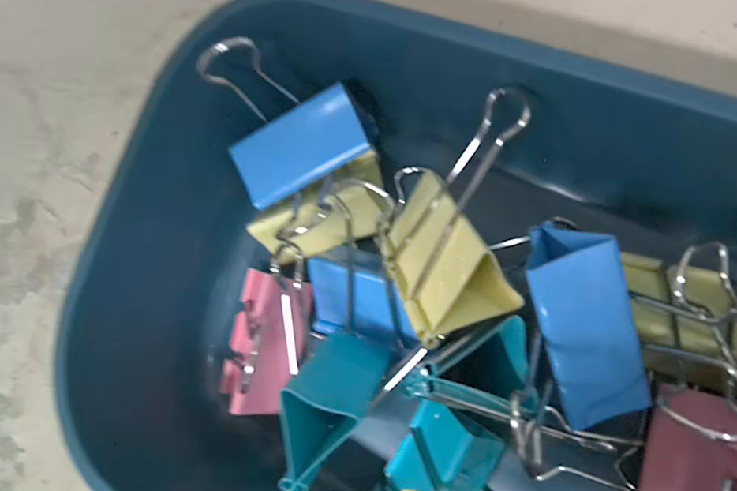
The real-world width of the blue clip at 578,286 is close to 2.5 cm.
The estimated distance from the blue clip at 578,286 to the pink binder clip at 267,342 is 11.8 cm.
